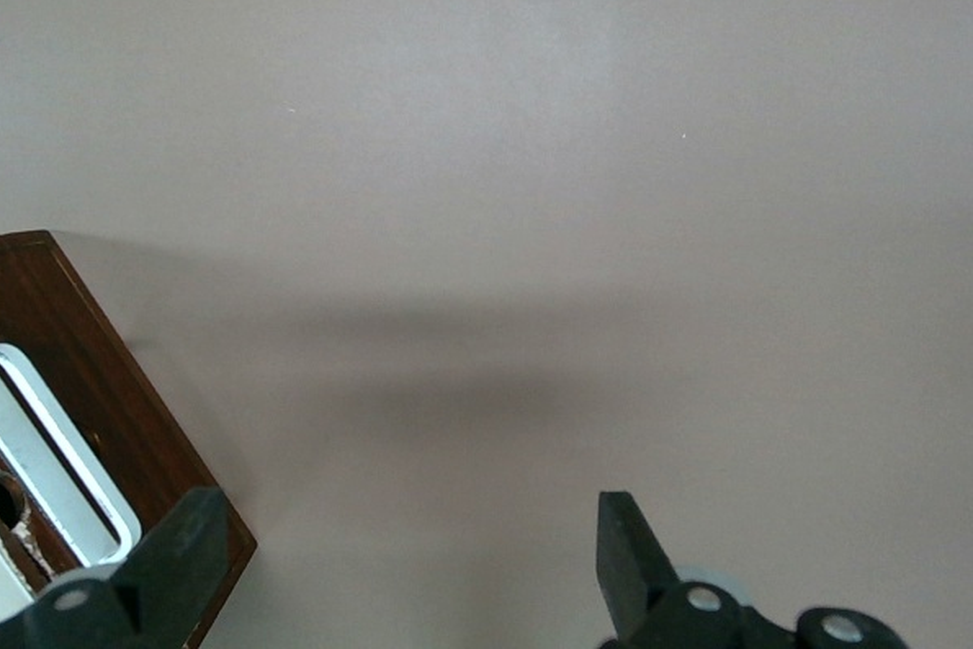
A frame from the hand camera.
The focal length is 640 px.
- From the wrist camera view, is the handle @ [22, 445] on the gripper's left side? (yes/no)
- yes
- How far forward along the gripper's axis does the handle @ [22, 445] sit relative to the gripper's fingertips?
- 243 mm
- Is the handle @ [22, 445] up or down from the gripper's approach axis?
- down
